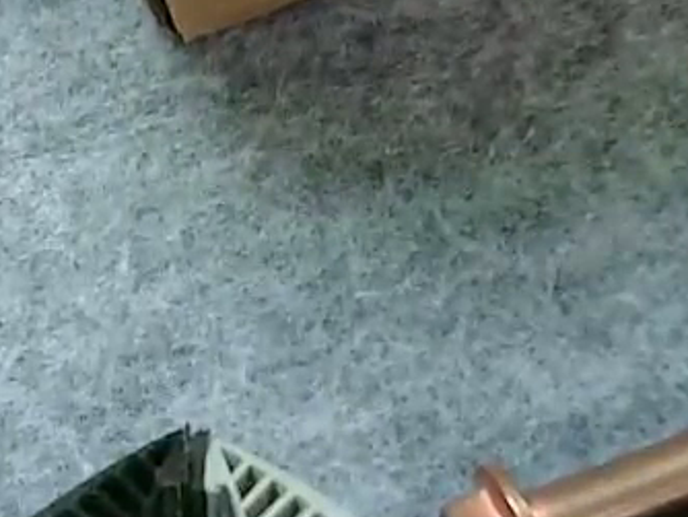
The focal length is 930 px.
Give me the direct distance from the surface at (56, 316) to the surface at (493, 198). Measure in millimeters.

70 mm.

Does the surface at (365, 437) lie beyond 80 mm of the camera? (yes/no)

Yes.

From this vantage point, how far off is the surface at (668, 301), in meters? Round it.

0.14 m.

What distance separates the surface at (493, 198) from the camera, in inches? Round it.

6 in.

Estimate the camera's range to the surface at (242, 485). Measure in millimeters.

117 mm.

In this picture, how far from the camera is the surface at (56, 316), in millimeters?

142 mm.

